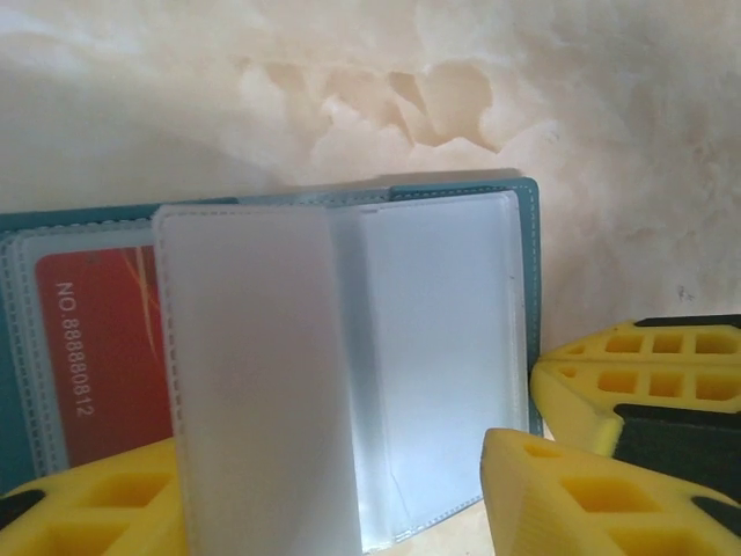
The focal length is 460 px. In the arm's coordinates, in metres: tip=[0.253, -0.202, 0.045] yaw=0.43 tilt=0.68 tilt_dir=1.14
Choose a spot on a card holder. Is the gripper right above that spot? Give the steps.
Card holder: at (376, 330)
Spot straight below the gripper: (301, 406)
Gap right in the image ~ 0.016 m
Gap up in the image ~ 0.021 m
Image right, in the arm's axes = (cos(yaw), sin(yaw)) = (cos(0.43), sin(0.43)) = (0.909, 0.417)
Image up, in the arm's axes = (-sin(yaw), cos(yaw)) = (-0.417, 0.909)
Move = gap right * image right + gap up * image up = 0.016 * (0.909, 0.417) + 0.021 * (-0.417, 0.909) = (0.006, 0.026) m
Target = tip + move = (0.253, -0.202) + (0.006, 0.026) = (0.259, -0.176) m
Length of the move = sqrt(0.006**2 + 0.026**2) = 0.027 m
Lined up (within 0.02 m)? 0.027 >= 0.02, so no
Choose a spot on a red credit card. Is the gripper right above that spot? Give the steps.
Red credit card: at (96, 294)
Spot straight below the gripper: (301, 406)
Gap right in the image ~ -0.048 m
Gap up in the image ~ 0.032 m
Image right, in the arm's axes = (cos(yaw), sin(yaw)) = (cos(0.43), sin(0.43)) = (0.909, 0.417)
Image up, in the arm's axes = (-sin(yaw), cos(yaw)) = (-0.417, 0.909)
Move = gap right * image right + gap up * image up = -0.048 * (0.909, 0.417) + 0.032 * (-0.417, 0.909) = (-0.057, 0.009) m
Target = tip + move = (0.253, -0.202) + (-0.057, 0.009) = (0.196, -0.193) m
Length of the move = sqrt((-0.057)**2 + 0.009**2) = 0.058 m
Lined up (within 0.02 m)? 0.058 >= 0.02, so no
